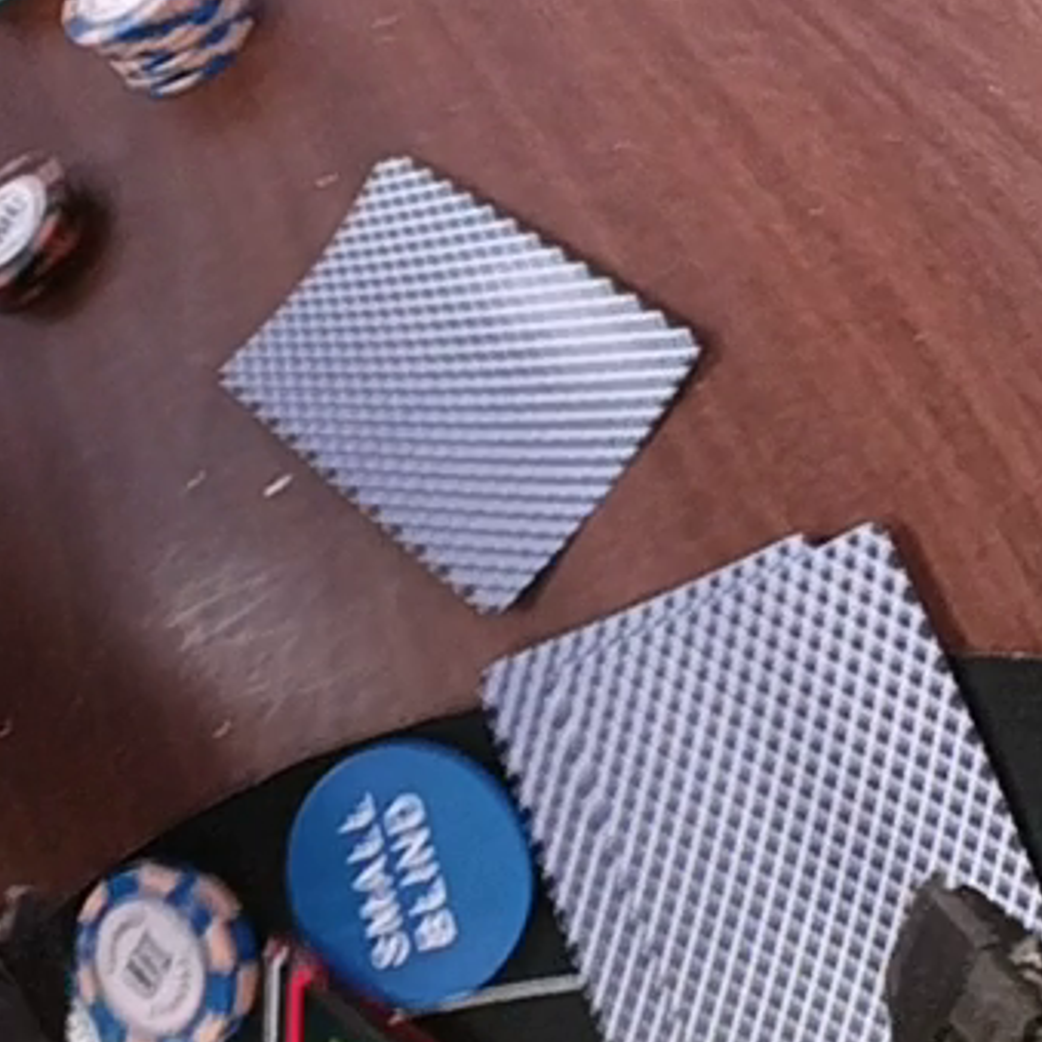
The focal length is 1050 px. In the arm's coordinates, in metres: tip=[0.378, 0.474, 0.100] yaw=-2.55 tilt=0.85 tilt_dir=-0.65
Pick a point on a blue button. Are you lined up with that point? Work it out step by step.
Blue button: pixel (407, 846)
Spot straight below the gripper: (650, 896)
Offset right in the picture ≈ -0.044 m
Offset up in the picture ≈ 0.009 m
Picture right, in the arm's axes = (cos(yaw), sin(yaw)) = (cos(-2.55), sin(-2.55)) = (-0.830, -0.558)
Picture up, in the arm's axes = (-sin(yaw), cos(yaw)) = (0.558, -0.830)
Move = offset right × picture right + offset up × picture up = -0.044 × (-0.830, -0.558) + 0.009 × (0.558, -0.830) = (0.042, 0.017) m
Target = tip + move = (0.378, 0.474) + (0.042, 0.017) = (0.420, 0.491) m
Length of the move = √(0.042² + 0.017²) = 0.045 m
Lined up (within 0.02 m)? 0.045 ≥ 0.02, so no
